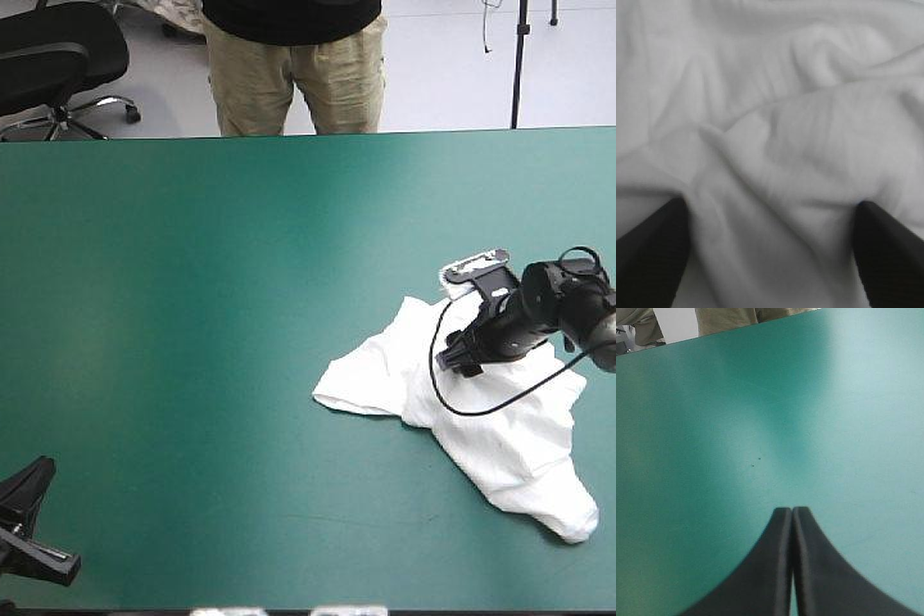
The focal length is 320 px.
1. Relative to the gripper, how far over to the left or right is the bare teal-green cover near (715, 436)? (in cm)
9.9 cm left
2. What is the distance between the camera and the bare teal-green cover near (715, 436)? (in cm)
42.8 cm
